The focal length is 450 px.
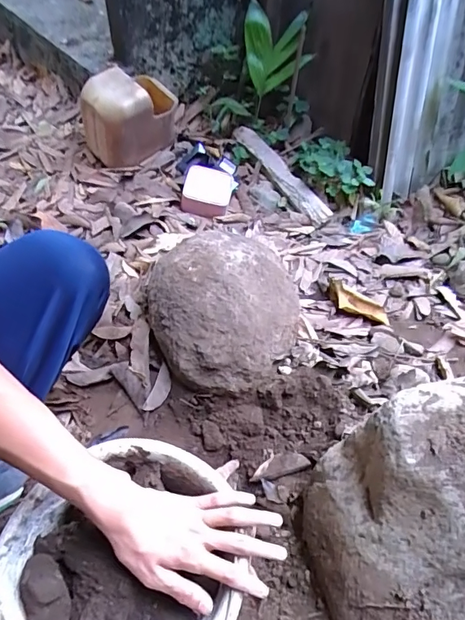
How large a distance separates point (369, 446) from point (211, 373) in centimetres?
25.4

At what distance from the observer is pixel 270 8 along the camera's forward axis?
4.129 ft

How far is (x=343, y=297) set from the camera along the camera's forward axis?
948 millimetres

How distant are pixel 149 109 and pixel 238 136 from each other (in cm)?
24.4

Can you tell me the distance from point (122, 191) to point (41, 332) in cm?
67.3

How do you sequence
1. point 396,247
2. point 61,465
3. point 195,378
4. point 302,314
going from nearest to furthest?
1. point 61,465
2. point 195,378
3. point 302,314
4. point 396,247

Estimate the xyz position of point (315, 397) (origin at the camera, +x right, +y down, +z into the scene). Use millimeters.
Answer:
(136, 144, 736)

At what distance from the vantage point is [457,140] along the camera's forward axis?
121.5 cm

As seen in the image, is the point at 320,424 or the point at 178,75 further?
the point at 178,75

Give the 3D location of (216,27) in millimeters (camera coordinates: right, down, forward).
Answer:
(-44, -777, 1233)

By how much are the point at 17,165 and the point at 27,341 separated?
0.80 m

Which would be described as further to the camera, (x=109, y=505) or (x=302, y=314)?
(x=302, y=314)

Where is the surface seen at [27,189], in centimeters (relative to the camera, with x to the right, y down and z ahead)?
(-47.9, -28.2, 105.0)

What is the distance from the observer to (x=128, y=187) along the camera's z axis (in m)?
1.06

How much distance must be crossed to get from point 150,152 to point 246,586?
0.97 meters

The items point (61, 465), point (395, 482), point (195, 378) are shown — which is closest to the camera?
point (61, 465)

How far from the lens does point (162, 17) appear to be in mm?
1165

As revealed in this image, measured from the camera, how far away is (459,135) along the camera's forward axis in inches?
47.25

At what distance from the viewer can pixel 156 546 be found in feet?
1.43

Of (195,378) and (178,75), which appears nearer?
(195,378)

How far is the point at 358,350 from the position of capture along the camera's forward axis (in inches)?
32.57

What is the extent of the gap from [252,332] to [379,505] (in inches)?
11.35

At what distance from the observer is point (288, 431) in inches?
28.74
